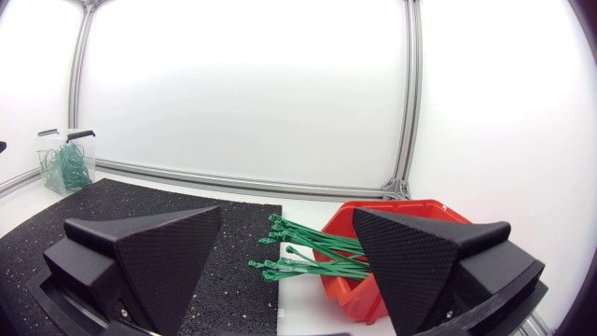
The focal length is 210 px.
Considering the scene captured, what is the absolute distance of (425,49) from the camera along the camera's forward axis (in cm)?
48.3

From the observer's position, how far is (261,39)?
55.0 centimetres

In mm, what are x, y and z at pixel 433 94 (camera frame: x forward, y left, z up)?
(476, -401, 175)

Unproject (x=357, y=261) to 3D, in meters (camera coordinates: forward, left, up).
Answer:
(0.243, -0.088, -0.136)

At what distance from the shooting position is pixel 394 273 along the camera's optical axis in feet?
0.232

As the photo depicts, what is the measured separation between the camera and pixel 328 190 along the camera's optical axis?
1.994 ft

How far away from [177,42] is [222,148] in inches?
15.26

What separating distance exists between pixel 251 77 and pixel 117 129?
0.557 m

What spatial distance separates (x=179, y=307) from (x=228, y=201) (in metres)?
0.464

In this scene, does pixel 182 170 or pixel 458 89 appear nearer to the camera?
pixel 458 89

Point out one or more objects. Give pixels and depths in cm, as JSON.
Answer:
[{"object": "red box", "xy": [348, 293], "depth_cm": 18.5}]

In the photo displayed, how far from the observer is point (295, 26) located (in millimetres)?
541

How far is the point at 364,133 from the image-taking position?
61.4 cm

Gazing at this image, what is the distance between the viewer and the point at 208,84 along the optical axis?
0.578 m

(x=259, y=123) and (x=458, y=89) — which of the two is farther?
(x=259, y=123)

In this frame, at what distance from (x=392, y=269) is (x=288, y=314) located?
220 millimetres

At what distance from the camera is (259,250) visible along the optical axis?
33.8cm

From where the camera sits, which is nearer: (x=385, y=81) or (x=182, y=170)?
(x=385, y=81)
